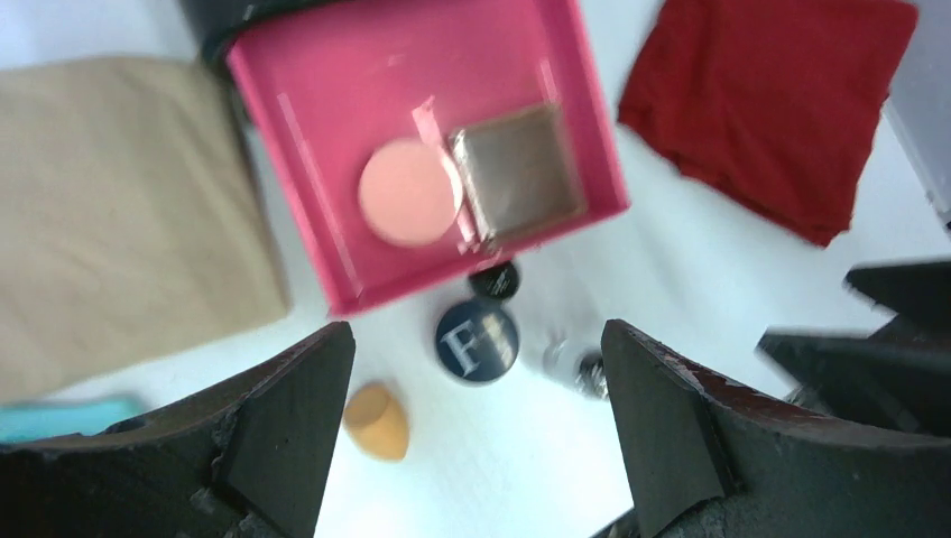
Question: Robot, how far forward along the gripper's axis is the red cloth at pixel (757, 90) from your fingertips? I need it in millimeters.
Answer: 307 millimeters

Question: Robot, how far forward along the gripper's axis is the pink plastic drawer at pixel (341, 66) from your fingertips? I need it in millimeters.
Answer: 160 millimeters

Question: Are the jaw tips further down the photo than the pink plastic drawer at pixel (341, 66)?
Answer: yes

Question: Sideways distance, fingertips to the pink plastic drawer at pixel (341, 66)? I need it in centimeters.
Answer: left by 7.0 centimeters

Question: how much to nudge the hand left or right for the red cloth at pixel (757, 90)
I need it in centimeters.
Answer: right by 24.4 centimeters

